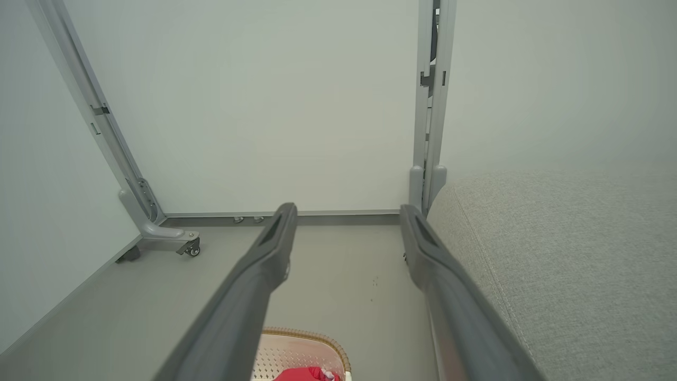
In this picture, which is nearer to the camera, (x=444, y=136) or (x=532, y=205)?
(x=532, y=205)

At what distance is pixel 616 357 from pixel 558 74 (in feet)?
2.25

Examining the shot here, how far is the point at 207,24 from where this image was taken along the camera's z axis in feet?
2.17

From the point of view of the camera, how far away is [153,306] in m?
0.72

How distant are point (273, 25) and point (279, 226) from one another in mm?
715

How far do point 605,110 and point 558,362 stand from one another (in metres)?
0.76

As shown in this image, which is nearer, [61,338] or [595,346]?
[595,346]

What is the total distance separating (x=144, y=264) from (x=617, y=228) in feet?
3.90

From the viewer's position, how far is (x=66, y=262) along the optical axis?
661 millimetres

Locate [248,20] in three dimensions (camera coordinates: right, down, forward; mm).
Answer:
(-227, -433, 647)

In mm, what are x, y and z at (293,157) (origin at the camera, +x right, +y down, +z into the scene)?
(-140, -102, 823)

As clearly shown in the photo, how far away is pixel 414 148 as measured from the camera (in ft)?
2.51

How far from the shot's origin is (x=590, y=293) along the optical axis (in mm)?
240

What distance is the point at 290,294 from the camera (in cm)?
70.8

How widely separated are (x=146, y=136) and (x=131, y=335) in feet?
1.96

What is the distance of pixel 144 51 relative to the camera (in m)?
0.71

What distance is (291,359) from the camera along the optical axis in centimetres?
47.6

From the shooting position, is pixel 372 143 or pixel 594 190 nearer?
pixel 594 190

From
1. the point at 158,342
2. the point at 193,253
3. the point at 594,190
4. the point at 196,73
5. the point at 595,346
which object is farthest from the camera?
the point at 193,253

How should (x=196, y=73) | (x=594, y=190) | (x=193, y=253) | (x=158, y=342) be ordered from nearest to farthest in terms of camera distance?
1. (x=594, y=190)
2. (x=158, y=342)
3. (x=196, y=73)
4. (x=193, y=253)

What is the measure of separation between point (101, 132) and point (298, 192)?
63.5 centimetres

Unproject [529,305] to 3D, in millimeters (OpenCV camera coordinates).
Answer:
(195, 116, 255)

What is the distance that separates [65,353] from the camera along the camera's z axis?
2.018 ft
